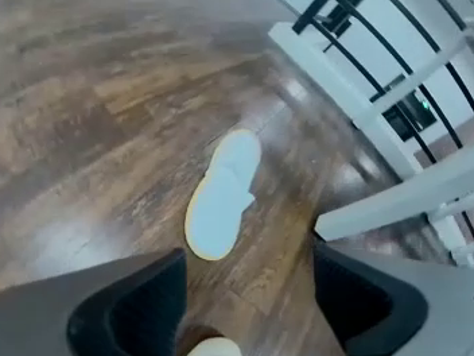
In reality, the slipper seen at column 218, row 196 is 12.0 centimeters wide.
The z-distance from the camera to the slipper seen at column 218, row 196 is 41.9 centimeters.
